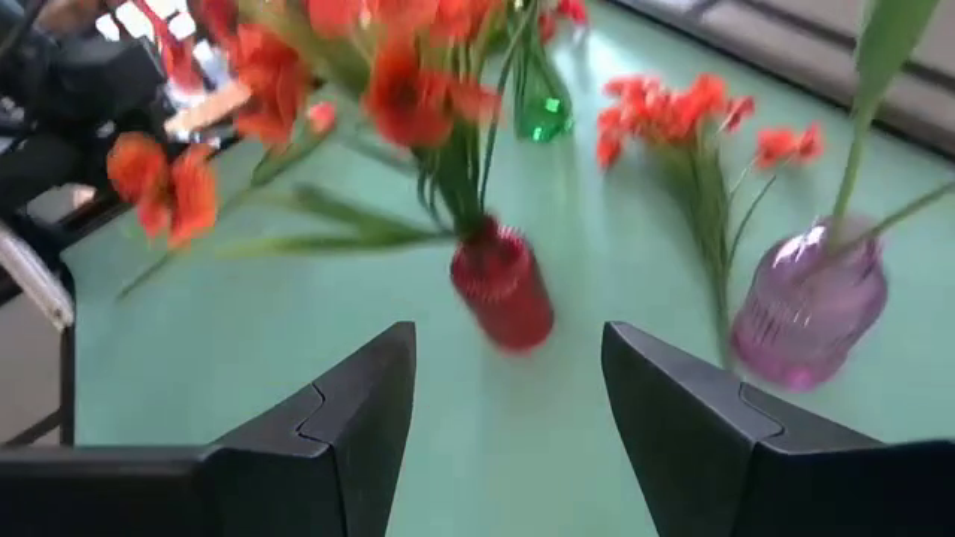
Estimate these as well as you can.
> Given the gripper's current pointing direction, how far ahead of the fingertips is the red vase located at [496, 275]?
It's 19.3 cm.
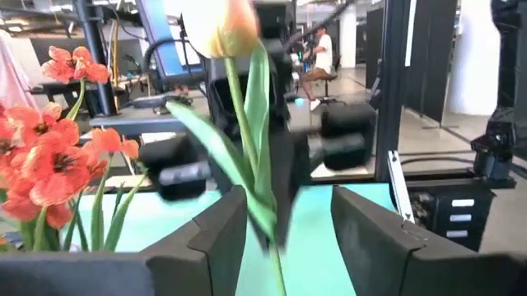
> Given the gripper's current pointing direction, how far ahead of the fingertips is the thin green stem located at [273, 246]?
It's 2.7 cm.
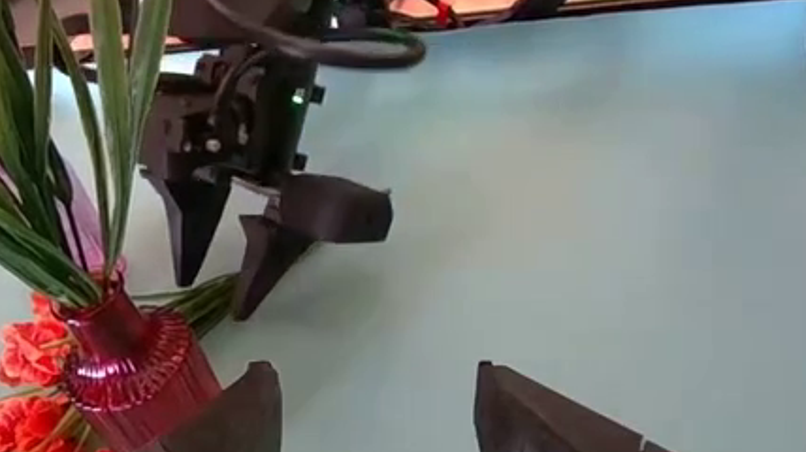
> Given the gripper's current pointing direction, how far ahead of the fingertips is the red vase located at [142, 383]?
It's 12.6 cm.
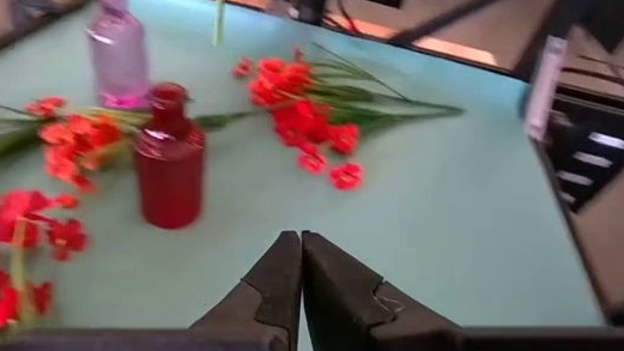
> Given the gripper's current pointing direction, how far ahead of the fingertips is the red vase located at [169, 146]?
It's 19.1 cm.
